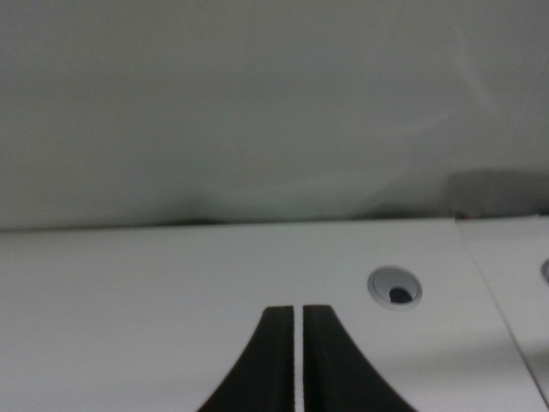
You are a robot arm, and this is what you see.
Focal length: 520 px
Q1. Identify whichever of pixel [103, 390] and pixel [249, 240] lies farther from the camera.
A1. Pixel [249, 240]

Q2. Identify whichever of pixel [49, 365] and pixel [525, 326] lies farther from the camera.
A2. Pixel [525, 326]

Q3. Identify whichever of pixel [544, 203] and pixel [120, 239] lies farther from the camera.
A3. Pixel [544, 203]

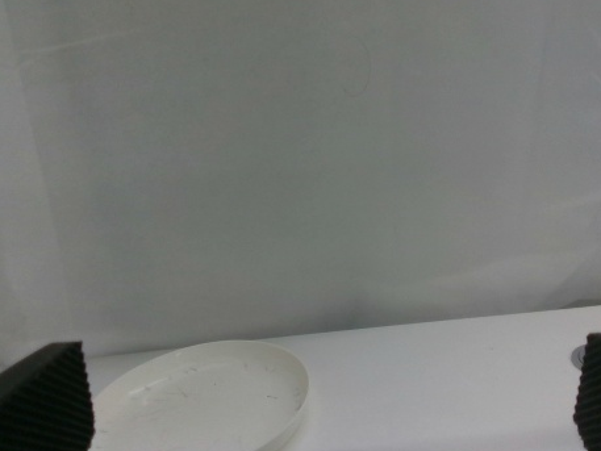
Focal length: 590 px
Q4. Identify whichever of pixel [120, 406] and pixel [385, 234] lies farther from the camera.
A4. Pixel [385, 234]

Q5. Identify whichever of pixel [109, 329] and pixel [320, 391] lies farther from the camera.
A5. Pixel [109, 329]

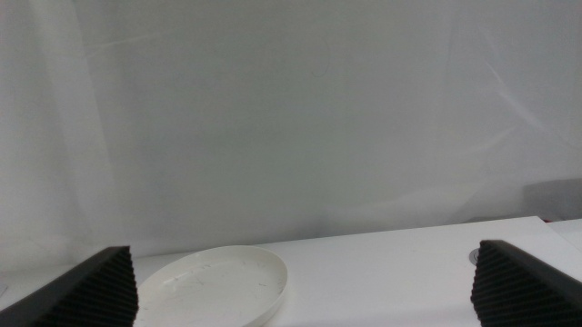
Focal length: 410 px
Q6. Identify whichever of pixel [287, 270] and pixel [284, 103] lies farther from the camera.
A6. Pixel [284, 103]

